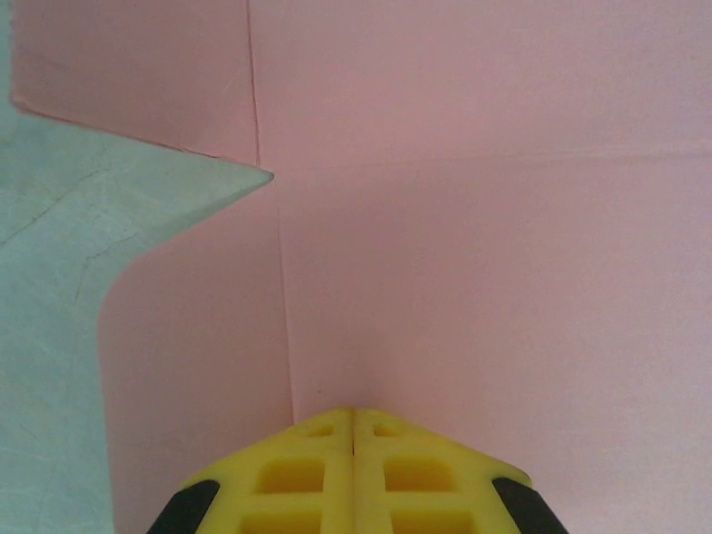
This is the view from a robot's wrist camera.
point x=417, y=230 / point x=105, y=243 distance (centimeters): 7
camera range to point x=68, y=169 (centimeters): 10
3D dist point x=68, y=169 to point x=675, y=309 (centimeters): 13
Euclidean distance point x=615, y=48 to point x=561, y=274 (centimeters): 5
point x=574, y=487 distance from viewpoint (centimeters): 9
